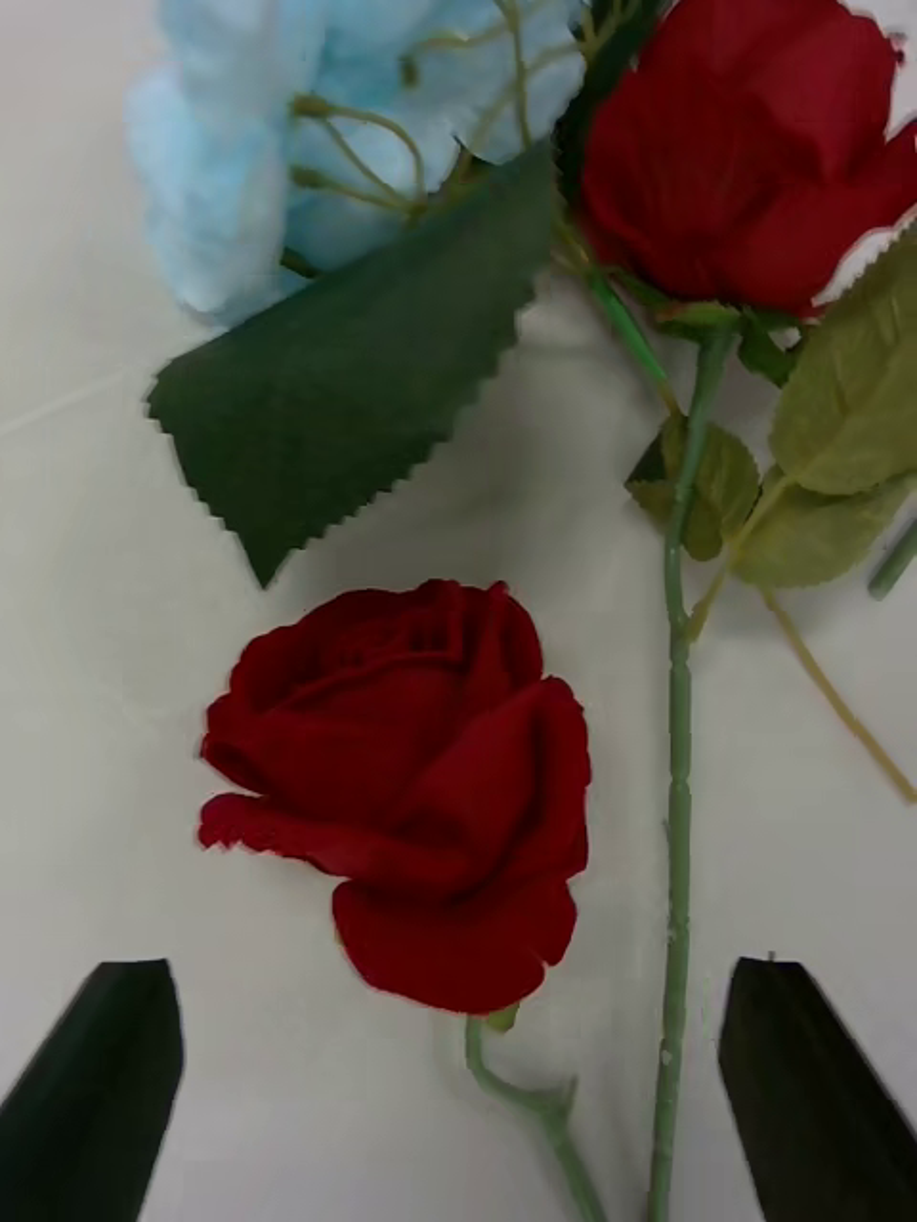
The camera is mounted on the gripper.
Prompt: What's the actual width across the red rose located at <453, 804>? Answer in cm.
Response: 6.9 centimeters

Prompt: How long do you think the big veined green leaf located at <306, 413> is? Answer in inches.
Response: 3.2 inches

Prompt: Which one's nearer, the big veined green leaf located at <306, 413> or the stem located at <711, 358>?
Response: the big veined green leaf

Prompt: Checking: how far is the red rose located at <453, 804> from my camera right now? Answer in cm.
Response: 14.0 centimeters

